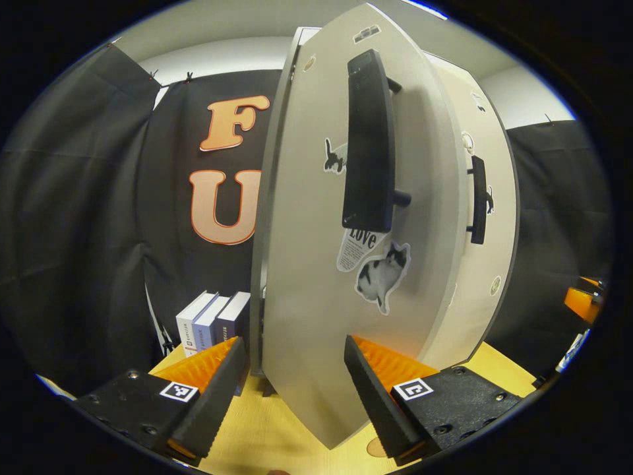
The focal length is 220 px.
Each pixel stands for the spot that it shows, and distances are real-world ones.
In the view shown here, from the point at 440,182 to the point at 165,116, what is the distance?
3.644ft

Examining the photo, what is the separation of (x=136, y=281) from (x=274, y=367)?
0.768 m

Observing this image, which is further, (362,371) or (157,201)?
(157,201)

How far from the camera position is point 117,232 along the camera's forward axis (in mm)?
536

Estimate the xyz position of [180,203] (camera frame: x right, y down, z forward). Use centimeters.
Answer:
(-54.7, -16.0, 71.5)

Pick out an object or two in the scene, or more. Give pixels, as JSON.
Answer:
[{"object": "wooden tabletop", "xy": [283, 442]}]

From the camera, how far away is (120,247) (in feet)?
1.818

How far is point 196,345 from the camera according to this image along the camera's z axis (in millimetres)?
306

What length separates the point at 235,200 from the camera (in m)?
0.719

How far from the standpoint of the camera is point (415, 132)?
114mm

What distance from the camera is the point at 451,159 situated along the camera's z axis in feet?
0.311

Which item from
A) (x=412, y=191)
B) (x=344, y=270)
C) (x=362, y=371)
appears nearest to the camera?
(x=362, y=371)

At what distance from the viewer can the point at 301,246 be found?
0.231 m

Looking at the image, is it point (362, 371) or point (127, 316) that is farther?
point (127, 316)

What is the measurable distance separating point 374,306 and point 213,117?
38.03 inches

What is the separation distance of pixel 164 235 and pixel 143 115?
669 mm

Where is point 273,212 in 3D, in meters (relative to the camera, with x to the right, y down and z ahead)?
(-0.061, -0.042, 0.297)

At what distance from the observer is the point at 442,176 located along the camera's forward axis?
0.102 metres
